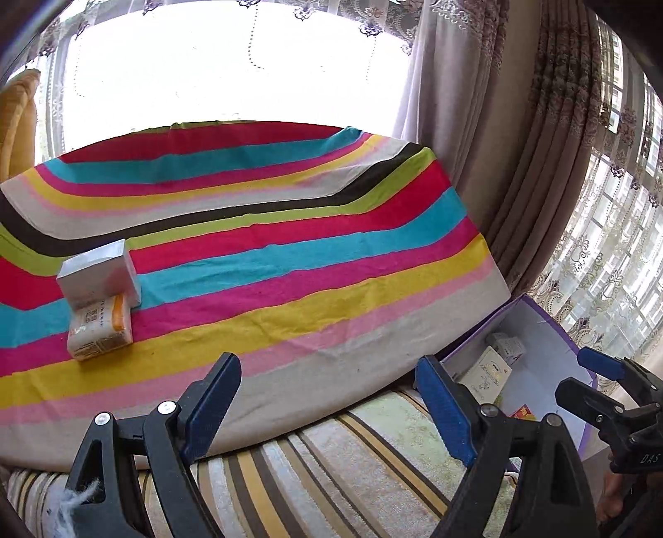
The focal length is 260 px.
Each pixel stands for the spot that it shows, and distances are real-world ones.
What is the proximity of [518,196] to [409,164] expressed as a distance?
62.9 cm

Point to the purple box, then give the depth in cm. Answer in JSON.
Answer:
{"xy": [538, 326], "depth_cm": 34.7}

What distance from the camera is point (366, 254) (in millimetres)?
366

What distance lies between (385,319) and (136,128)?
0.673m

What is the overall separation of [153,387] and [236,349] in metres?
0.085

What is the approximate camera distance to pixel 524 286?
830 millimetres

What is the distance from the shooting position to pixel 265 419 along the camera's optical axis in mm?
171

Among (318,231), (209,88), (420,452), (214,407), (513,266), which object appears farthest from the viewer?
(513,266)

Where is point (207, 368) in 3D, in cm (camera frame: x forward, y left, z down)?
(19.3, 10.2, 6.9)

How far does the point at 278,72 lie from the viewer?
0.465 m

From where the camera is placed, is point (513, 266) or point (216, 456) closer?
point (216, 456)

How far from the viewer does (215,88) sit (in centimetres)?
43.9

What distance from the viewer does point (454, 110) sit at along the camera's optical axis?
1.287ft

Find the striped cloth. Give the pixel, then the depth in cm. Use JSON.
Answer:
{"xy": [289, 248], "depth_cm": 34.4}

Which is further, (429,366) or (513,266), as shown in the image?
(513,266)

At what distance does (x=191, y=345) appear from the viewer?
0.204m

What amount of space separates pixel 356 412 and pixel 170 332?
0.183 meters

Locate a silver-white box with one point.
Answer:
[99, 271]

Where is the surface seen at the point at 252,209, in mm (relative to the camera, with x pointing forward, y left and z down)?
(424, 131, -136)

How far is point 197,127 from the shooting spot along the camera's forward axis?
453 millimetres

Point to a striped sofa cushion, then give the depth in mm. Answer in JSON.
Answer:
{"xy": [352, 463], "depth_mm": 134}
